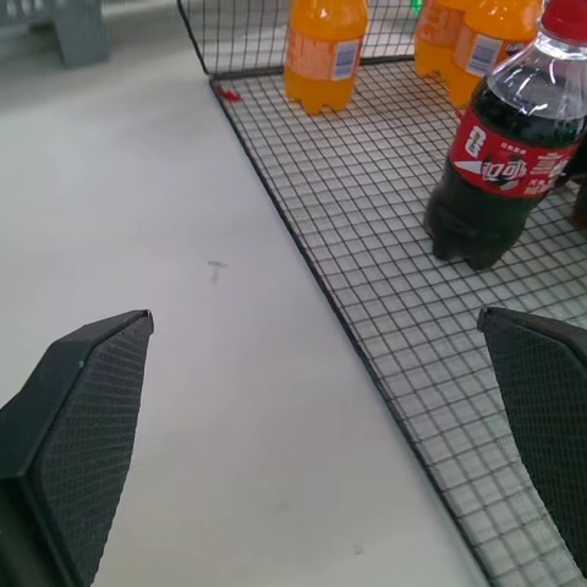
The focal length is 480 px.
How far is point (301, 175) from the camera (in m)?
0.37
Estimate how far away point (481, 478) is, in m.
0.23
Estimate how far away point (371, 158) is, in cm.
39.0
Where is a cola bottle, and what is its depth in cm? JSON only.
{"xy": [503, 159], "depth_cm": 25.9}
